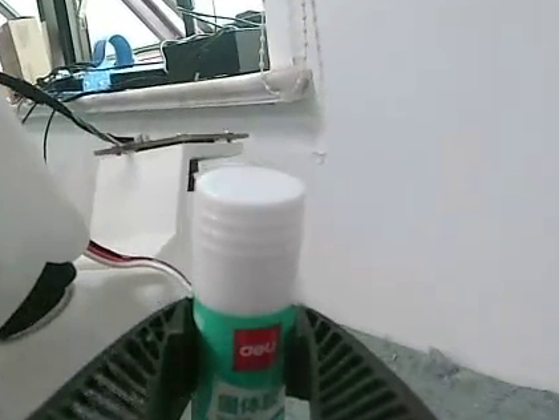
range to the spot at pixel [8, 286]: 0.141 m
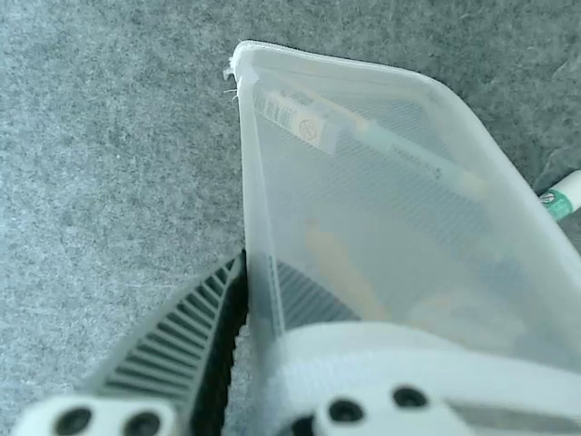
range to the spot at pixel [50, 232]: 0.255 m
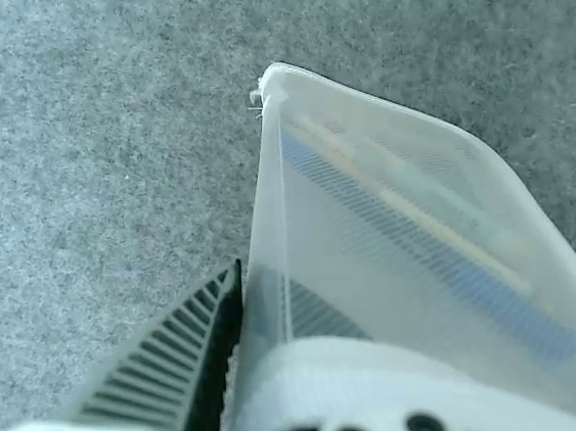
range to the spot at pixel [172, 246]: 0.264 m
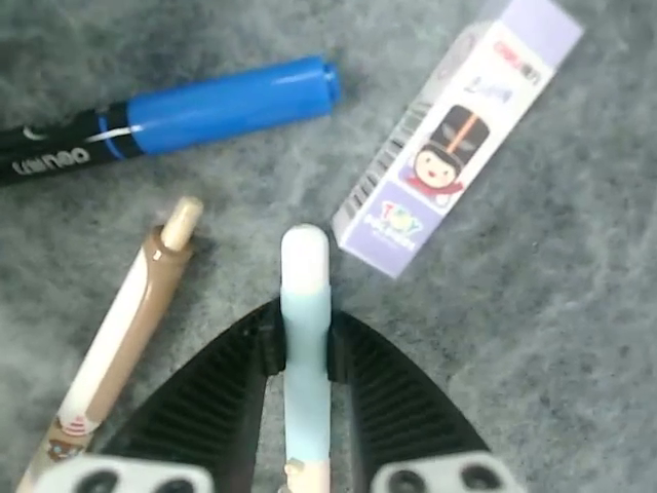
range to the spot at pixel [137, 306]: 0.105 m
